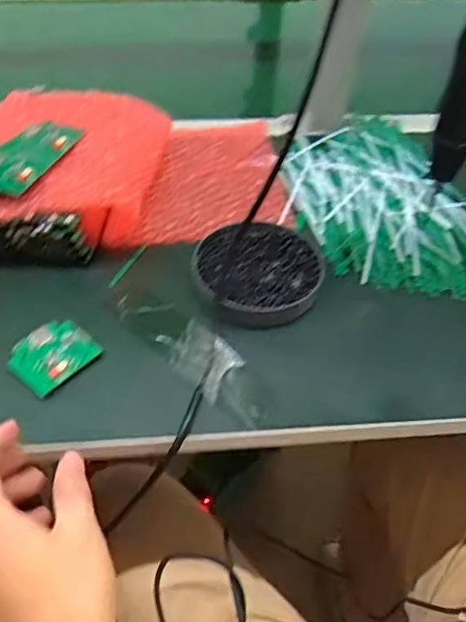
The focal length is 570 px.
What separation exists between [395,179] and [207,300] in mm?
281

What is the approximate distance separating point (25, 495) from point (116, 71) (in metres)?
1.049

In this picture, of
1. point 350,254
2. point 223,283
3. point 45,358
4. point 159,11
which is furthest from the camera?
point 159,11

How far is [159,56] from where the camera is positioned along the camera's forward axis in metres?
1.153

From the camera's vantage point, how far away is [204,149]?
0.669 meters

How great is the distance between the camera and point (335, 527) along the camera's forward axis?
1063 millimetres

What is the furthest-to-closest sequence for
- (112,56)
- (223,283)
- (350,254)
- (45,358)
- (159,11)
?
(112,56) → (159,11) → (350,254) → (223,283) → (45,358)

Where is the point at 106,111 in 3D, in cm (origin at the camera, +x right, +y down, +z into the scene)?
(-13.4, -21.0, 60.2)

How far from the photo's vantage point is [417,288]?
1.734 ft

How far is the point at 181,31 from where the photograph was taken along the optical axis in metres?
1.087

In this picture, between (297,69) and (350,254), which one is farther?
(297,69)

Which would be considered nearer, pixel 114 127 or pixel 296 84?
pixel 114 127

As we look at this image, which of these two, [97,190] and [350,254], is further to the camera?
[350,254]

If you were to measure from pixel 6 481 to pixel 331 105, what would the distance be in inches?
46.54

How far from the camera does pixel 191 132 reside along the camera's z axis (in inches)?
26.94

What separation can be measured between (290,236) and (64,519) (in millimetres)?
329

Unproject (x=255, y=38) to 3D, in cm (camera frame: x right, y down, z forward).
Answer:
(4.1, -49.9, 105.4)

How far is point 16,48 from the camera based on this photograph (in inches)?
43.92

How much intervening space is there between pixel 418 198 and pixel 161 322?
0.316 meters

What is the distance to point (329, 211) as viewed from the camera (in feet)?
1.956

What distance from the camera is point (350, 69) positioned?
1.153 meters

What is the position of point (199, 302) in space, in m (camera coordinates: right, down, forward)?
(-0.029, -0.007, 0.489)

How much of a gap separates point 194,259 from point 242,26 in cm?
72.8
